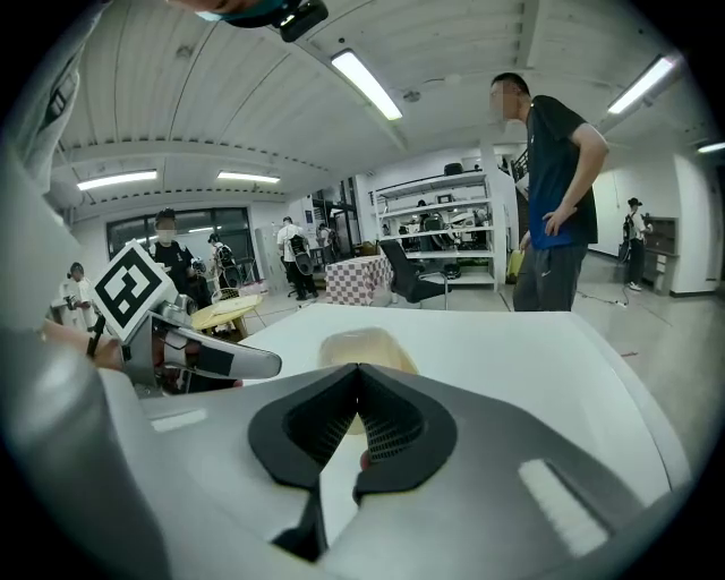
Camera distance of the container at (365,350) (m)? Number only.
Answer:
0.29
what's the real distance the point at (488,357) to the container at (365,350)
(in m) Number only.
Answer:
0.22
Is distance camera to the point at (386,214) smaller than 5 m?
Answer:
yes
